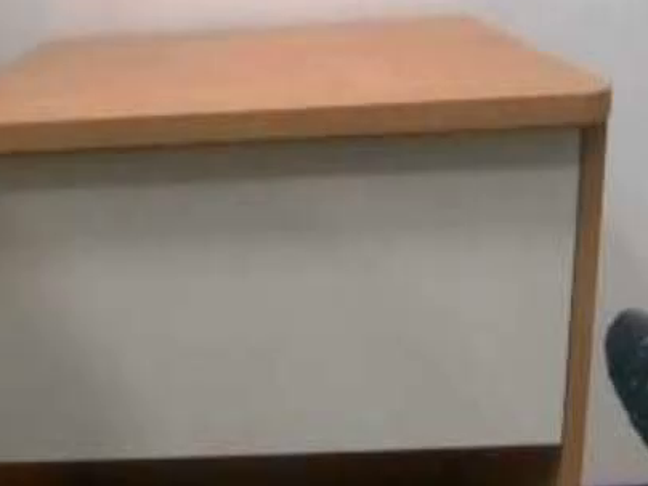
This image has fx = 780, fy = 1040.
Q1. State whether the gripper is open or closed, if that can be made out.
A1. Can't tell from this view

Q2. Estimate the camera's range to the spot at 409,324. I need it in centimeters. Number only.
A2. 48.9

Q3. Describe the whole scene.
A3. A piece of furniture with an orange-brown, wood-look top and side fills most of the view, with a flat light grey panel across its front and a dark gap beneath the panel. Behind it is a pale wall, and a dark rounded object pokes in at the right edge. The image is somewhat blurry.

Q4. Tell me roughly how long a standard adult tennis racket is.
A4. A standard adult tennis racket is about 69 centimetres (27 inches) long.

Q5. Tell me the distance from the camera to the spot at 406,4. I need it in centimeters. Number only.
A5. 76.1

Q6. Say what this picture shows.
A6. It shows a close, slightly blurry view of a piece of furniture with a wood-coloured top and a plain light grey front panel, against a pale wall.

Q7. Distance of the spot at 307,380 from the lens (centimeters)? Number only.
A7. 49.1

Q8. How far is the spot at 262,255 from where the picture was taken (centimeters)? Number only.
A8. 46.9

